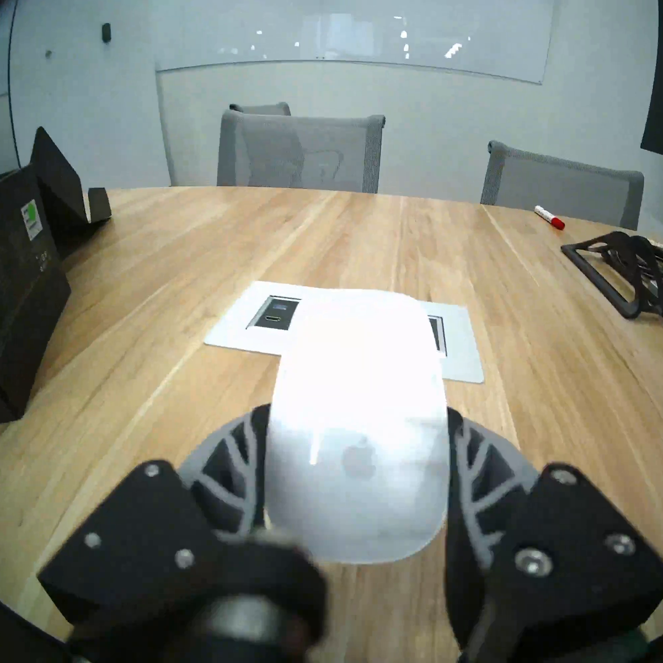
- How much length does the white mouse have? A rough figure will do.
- Roughly 10 cm at its longest.
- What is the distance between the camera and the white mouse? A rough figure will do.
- The camera is 10 cm from the white mouse.
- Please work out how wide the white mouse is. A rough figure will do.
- Approximately 5 cm.
